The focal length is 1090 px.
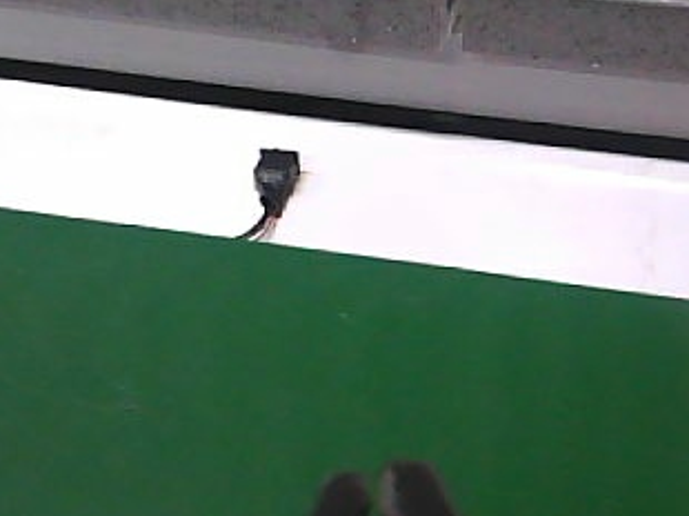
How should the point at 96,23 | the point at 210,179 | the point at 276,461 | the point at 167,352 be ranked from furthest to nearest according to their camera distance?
the point at 96,23 → the point at 210,179 → the point at 167,352 → the point at 276,461

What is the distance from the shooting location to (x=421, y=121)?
1.970ft

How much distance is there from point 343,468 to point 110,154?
30.1cm

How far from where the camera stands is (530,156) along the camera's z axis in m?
0.578

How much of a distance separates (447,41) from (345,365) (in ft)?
0.741

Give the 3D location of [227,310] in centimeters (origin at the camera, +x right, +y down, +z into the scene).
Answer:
(-4.4, 2.0, 41.2)

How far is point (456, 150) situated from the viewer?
1.923ft

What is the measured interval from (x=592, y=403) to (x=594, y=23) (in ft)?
0.730

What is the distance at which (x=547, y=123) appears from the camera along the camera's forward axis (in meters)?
0.584

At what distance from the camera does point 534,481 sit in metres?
0.349

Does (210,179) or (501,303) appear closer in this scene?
(501,303)

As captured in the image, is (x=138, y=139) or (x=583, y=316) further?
(x=138, y=139)

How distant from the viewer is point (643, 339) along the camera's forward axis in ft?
1.278

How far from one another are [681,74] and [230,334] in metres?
0.266

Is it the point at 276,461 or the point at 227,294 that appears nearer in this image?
the point at 276,461

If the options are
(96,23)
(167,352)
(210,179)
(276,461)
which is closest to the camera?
(276,461)

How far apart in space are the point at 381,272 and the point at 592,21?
186 millimetres

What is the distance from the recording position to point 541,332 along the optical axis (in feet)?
1.295

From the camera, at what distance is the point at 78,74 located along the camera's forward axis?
2.122ft

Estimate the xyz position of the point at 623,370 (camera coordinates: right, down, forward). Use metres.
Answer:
(0.097, 0.039, 0.380)

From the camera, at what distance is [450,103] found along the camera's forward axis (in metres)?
0.591

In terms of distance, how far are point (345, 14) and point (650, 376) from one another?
0.261m

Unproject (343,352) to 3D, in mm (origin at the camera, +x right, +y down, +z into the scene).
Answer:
(0, 34, 393)
